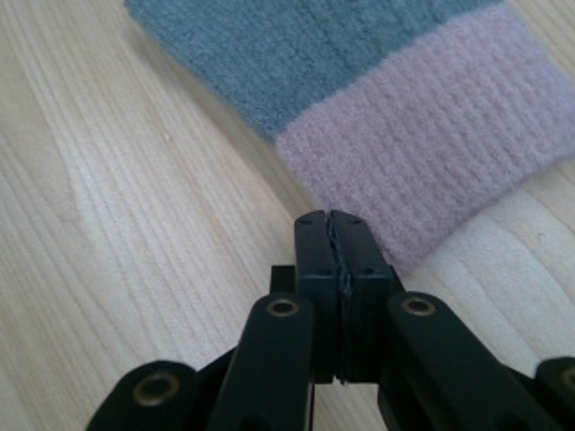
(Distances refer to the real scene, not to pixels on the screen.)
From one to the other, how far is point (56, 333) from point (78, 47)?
0.092 m

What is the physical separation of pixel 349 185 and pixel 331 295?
36mm

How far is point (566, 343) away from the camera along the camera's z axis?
0.368 feet

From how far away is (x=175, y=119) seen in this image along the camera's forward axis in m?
0.126

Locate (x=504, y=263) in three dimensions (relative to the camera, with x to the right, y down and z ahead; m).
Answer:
(0.065, 0.014, 0.116)

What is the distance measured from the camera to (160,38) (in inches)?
4.58

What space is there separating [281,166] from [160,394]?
3.19 inches

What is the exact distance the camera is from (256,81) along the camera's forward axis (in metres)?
0.112

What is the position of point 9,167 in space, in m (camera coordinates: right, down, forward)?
(-0.089, -0.015, 0.125)

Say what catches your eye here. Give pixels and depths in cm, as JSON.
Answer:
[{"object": "pale pink cuff", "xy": [439, 153], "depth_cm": 10.5}]

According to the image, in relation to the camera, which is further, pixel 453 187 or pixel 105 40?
pixel 105 40

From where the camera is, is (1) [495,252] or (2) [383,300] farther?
(1) [495,252]

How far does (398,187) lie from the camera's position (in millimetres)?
103

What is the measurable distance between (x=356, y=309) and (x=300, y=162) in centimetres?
4.8

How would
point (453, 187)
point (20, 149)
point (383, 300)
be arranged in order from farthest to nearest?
1. point (20, 149)
2. point (453, 187)
3. point (383, 300)

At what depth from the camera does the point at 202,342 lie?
11.5cm

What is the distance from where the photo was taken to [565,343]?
4.42 inches

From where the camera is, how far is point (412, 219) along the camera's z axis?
10.1 cm
